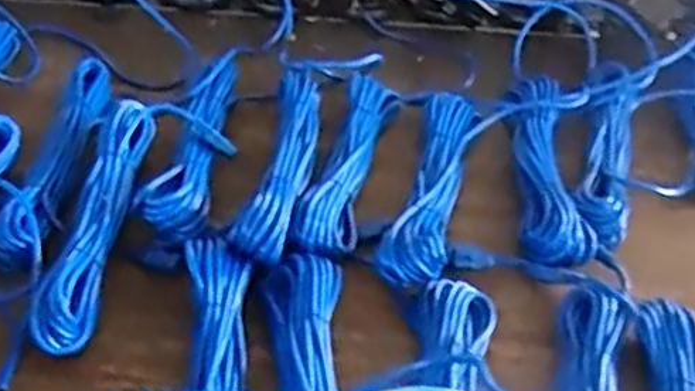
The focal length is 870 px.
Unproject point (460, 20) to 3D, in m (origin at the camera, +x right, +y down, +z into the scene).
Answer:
(0.179, -0.277, 1.391)

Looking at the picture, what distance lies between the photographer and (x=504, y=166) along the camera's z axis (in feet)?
3.791

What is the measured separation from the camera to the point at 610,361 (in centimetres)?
86.3

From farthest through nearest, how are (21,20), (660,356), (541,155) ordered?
(21,20) → (541,155) → (660,356)

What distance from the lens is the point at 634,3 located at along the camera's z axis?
1.341 m

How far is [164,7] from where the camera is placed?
1.424 meters

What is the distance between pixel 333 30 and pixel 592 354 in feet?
2.391

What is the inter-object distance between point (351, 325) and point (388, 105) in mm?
361

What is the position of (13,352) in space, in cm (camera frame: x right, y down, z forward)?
(-32.9, 15.5, 84.1)

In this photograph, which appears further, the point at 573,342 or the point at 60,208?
the point at 60,208

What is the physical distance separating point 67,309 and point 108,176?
199 millimetres

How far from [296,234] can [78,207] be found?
24.5cm

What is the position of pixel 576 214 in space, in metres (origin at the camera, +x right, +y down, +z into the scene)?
(0.255, 0.021, 0.994)

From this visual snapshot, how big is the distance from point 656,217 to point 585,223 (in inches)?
6.42

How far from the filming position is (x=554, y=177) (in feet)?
3.577

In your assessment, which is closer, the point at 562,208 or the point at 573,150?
the point at 562,208

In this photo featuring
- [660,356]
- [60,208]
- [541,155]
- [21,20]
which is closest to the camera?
[660,356]

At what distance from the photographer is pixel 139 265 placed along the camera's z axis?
943mm

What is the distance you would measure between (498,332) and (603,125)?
38.0 cm

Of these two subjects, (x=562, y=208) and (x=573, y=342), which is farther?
(x=562, y=208)

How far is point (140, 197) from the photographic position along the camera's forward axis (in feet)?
3.125

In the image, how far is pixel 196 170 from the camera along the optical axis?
39.13 inches

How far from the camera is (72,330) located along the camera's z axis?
830 millimetres
